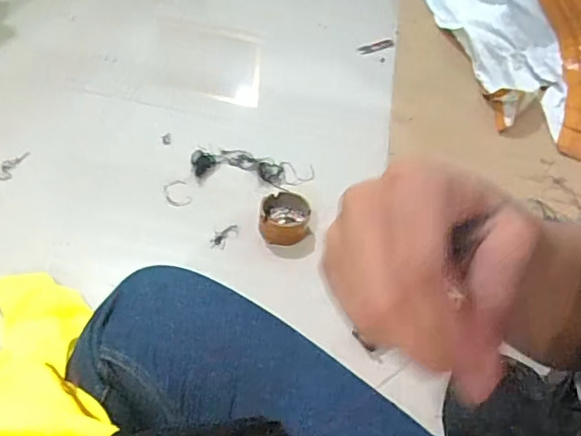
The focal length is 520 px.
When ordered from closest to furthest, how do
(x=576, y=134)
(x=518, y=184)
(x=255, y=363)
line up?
(x=255, y=363), (x=518, y=184), (x=576, y=134)

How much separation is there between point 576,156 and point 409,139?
366 millimetres

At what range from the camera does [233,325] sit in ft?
1.722

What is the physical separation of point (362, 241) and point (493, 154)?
101.9 cm

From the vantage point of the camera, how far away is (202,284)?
1.853 ft

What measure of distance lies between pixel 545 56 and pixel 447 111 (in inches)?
20.77

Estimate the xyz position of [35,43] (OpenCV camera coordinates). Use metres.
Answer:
(-0.584, -0.400, 1.193)

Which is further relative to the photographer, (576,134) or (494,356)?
(576,134)

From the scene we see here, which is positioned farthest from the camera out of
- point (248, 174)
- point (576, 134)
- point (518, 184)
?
point (576, 134)

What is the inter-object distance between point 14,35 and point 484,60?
117.6cm

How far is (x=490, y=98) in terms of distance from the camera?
1288 millimetres

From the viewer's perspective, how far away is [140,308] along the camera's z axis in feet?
1.683

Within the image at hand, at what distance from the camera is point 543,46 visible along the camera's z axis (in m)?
1.576

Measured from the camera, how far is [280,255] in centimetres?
86.4

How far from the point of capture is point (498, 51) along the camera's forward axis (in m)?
1.439

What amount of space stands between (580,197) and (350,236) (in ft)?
3.342

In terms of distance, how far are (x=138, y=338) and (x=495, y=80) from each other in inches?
46.02

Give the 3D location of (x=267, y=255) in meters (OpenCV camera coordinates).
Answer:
(-0.038, 0.061, 0.857)

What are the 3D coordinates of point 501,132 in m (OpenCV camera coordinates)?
(0.483, -0.196, 1.209)

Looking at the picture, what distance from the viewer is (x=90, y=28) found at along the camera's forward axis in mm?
1242

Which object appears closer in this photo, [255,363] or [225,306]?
[255,363]

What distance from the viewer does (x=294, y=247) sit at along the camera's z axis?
88.0 centimetres

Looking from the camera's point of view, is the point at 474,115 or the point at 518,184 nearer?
the point at 518,184
